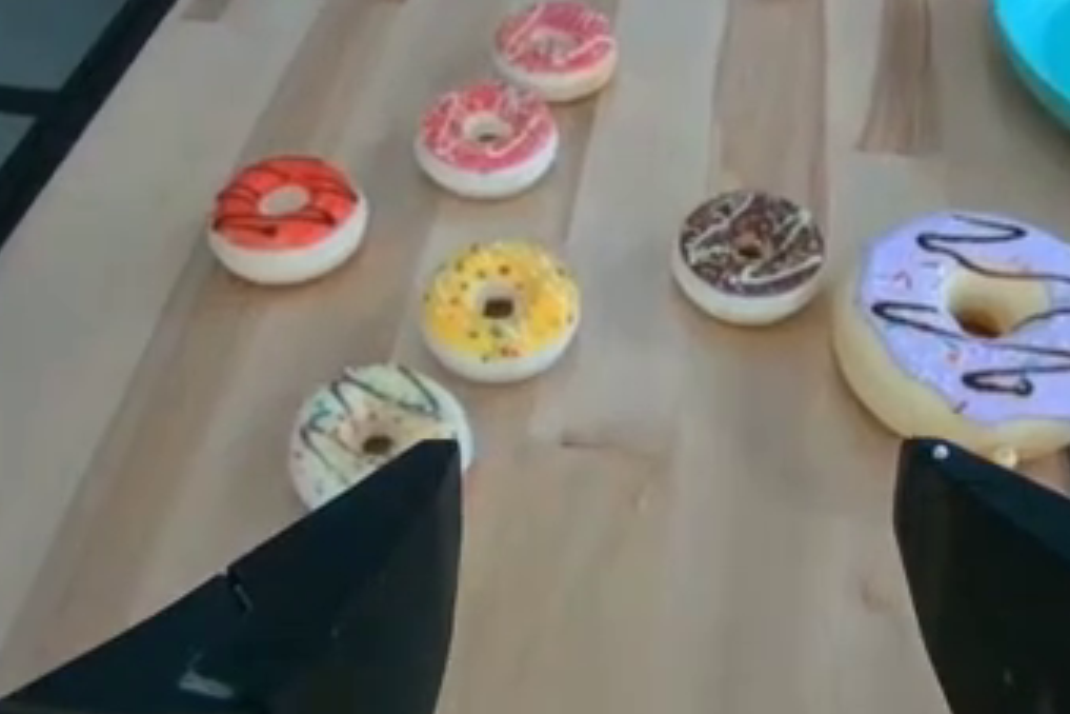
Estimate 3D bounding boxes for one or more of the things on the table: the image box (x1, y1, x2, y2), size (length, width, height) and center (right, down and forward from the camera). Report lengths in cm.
1. yellow donut: [423, 240, 581, 382], [4.4, 4.3, 1.8], [-1.0, -1.1, 31.3] cm
2. white donut: [672, 190, 827, 325], [4.5, 4.5, 1.8], [6.7, -2.9, 32.4] cm
3. white donut: [205, 155, 369, 284], [4.6, 4.4, 2.0], [-7.9, -4.1, 33.9] cm

